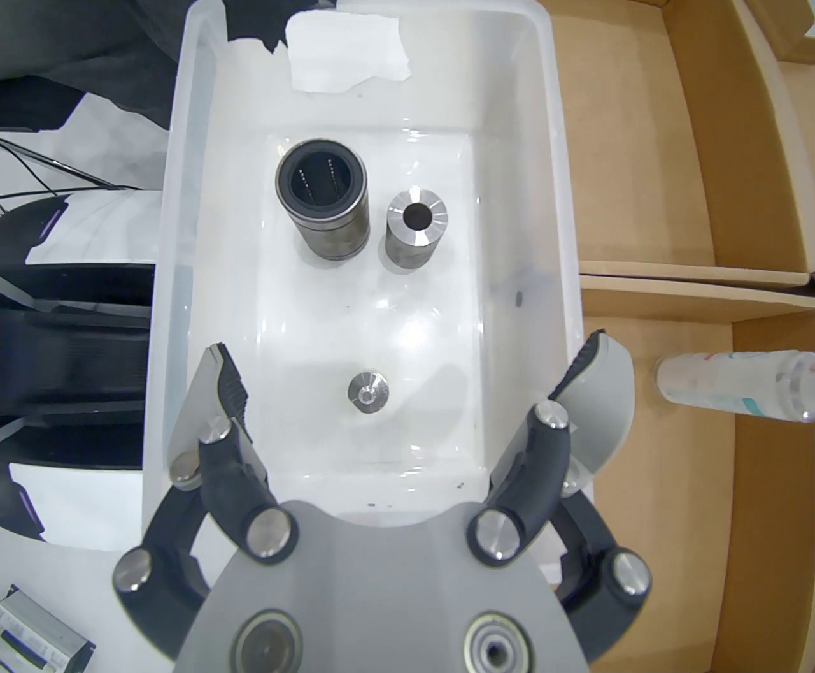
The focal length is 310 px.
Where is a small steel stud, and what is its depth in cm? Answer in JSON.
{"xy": [368, 392], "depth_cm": 17.9}
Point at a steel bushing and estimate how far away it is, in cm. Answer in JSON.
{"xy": [416, 227], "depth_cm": 19.5}
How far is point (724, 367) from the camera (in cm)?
17.9
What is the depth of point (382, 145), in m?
0.25
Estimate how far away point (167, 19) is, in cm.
34.9
